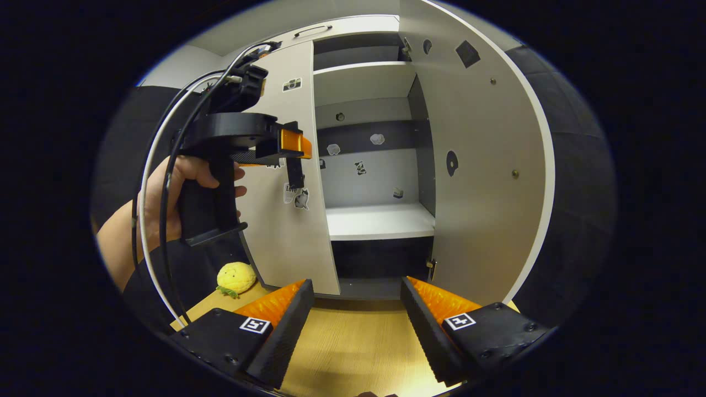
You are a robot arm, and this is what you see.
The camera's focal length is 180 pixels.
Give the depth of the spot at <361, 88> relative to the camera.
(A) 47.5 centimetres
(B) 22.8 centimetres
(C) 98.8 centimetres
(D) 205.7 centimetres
(A)
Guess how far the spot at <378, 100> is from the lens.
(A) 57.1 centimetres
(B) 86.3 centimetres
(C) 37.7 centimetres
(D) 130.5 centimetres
(A)
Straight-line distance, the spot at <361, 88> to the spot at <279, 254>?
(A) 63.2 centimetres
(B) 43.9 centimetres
(A)
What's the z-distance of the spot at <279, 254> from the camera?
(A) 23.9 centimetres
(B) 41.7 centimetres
(B)
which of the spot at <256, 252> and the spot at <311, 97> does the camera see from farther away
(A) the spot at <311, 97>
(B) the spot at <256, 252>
(B)
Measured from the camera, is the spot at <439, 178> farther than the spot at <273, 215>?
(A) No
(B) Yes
(A)
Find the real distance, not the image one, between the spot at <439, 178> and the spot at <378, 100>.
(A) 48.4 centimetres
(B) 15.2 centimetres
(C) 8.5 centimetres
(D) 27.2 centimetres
(A)
